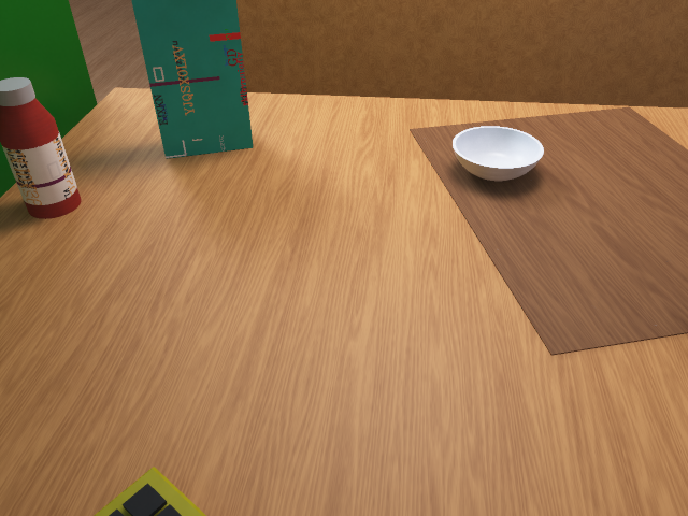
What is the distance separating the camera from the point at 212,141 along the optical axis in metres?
0.64

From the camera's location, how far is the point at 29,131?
0.51 meters

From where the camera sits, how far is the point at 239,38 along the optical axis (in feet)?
1.92

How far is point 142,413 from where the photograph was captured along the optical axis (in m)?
0.38

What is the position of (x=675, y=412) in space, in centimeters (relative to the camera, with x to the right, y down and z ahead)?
(20.7, 9.6, 37.8)

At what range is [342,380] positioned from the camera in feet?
1.32

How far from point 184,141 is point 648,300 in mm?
463

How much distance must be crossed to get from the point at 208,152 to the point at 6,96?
8.01 inches

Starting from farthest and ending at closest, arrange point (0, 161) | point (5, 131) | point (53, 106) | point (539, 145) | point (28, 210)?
point (53, 106)
point (0, 161)
point (539, 145)
point (28, 210)
point (5, 131)

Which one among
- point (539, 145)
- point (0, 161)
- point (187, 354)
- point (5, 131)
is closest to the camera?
point (187, 354)

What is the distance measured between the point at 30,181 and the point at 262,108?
0.30 metres

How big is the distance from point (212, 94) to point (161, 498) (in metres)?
0.42

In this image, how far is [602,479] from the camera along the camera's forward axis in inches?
13.48

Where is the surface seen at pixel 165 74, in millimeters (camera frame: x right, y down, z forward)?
(-174, -179, 590)

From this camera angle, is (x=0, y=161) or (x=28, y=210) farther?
(x=0, y=161)

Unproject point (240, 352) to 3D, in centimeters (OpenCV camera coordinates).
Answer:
(-7.2, 6.6, 42.3)

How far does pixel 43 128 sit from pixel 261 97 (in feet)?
1.02

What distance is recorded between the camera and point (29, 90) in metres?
0.50

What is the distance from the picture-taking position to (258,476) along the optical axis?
0.35m

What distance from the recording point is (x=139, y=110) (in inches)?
29.17

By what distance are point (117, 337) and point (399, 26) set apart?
79.6 cm

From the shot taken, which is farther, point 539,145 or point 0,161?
point 0,161

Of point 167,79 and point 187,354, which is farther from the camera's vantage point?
point 167,79
